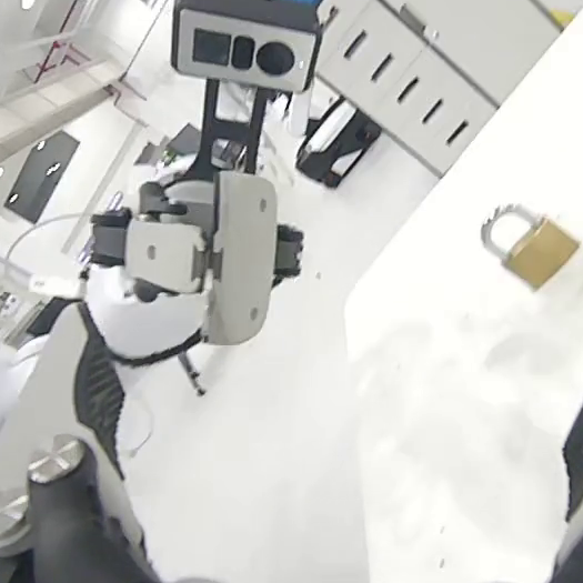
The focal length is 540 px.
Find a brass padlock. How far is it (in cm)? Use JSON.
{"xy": [534, 258], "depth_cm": 35.0}
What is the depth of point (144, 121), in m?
5.375
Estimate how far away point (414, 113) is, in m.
1.931
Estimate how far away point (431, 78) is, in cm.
186.7
